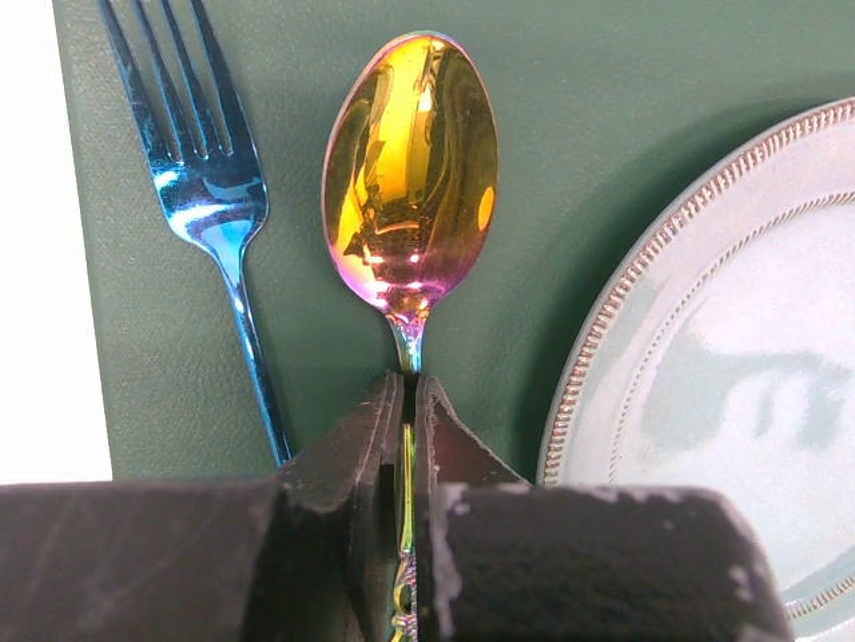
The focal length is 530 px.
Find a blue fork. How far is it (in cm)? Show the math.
Pixel: (209, 181)
Endpoints: (178, 236), (267, 208)
Apparent size = √((267 − 178)² + (236 − 208)²) = 93 px
Real size ≈ 2.2 cm
Depth = focal length × real size ÷ apparent size = 530 × 2.2 ÷ 93 = 12.5 cm
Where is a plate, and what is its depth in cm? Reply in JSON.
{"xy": [708, 377], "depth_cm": 17.1}
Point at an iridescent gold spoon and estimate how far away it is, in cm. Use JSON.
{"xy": [410, 167], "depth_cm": 11.7}
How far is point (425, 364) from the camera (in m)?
0.151
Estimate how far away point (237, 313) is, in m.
0.132
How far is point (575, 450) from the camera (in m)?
0.152
